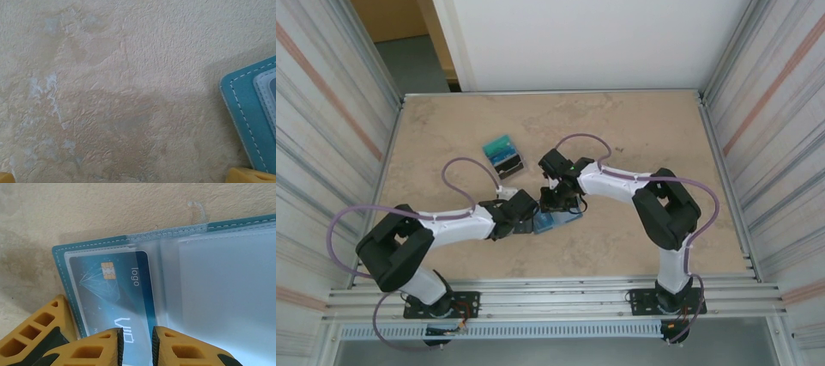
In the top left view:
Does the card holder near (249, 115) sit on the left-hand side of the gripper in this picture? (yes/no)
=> No
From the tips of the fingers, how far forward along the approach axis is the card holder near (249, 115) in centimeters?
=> 0.7 cm
